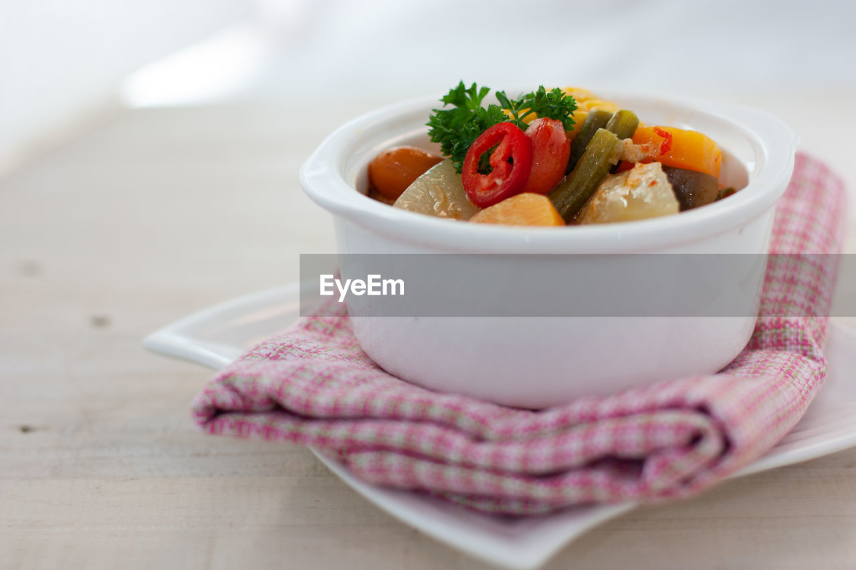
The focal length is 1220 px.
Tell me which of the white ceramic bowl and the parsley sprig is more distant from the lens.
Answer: the parsley sprig
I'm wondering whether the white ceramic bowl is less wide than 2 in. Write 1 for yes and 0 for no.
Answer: 0
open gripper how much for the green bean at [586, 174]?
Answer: 0.3 in
